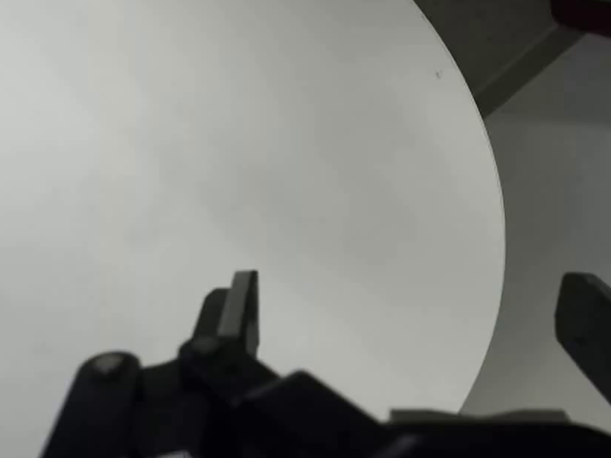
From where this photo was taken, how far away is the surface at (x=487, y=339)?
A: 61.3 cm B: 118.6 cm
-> A: 61.3 cm
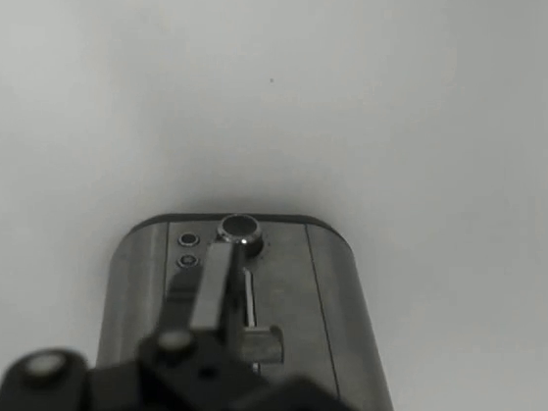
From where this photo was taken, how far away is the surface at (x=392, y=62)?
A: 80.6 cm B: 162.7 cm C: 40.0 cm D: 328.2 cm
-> C: 40.0 cm
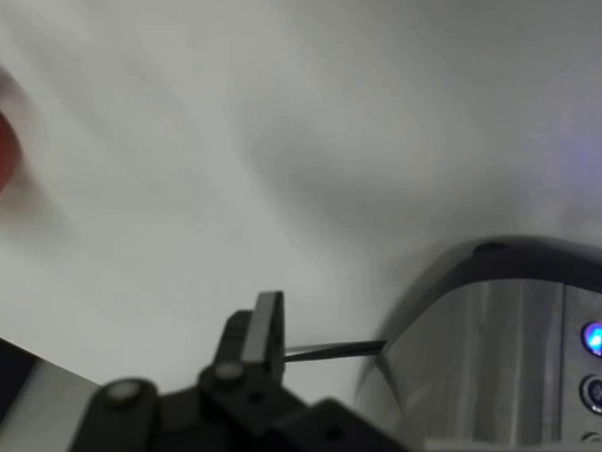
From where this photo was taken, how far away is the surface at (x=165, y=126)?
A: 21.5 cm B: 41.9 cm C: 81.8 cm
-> A: 21.5 cm
